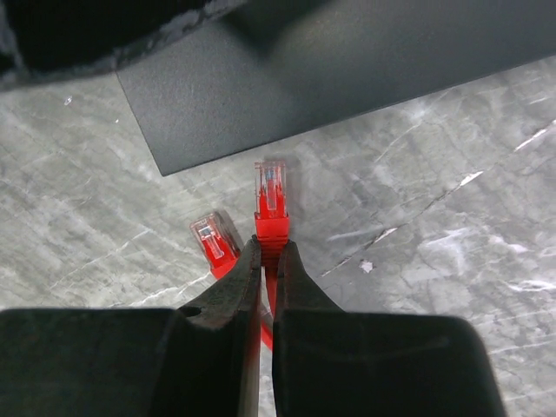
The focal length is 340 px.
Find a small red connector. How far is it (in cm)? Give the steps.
Location: (271, 215)
Edges: (257, 238), (287, 238)
Apparent size = 287 − 257 = 30 px
Physical size ≈ 1.2 cm
Distance = focal length × physical size / apparent size = 340 × 1.2 / 30 = 13.6 cm
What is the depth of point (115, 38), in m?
0.045
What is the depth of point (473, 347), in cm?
3.2
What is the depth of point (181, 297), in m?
0.165
